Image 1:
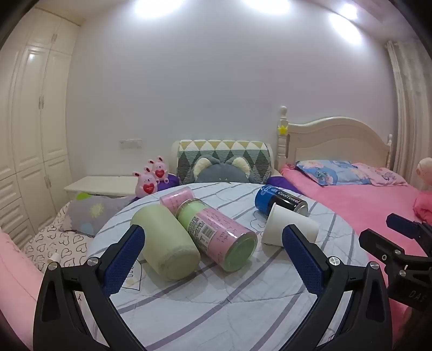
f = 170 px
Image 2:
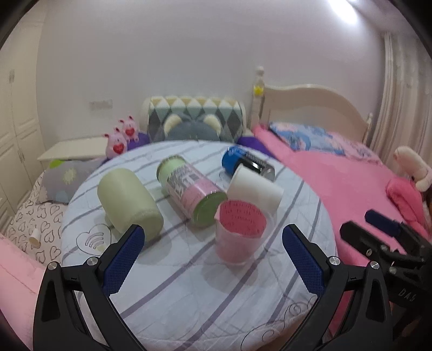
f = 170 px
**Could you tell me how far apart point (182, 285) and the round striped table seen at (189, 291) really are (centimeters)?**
1.1

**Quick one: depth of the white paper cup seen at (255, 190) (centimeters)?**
25.8

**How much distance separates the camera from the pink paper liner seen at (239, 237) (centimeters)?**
16.6

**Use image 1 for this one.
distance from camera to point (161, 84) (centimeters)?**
116.0

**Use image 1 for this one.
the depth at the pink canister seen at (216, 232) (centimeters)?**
21.5

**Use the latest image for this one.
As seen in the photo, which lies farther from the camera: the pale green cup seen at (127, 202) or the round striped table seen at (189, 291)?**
pale green cup

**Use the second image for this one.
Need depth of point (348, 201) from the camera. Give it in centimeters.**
57.3

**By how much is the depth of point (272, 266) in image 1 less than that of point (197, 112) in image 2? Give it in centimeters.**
84.9

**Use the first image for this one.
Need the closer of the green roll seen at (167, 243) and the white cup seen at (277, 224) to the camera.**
green roll

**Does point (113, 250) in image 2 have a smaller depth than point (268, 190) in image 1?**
yes

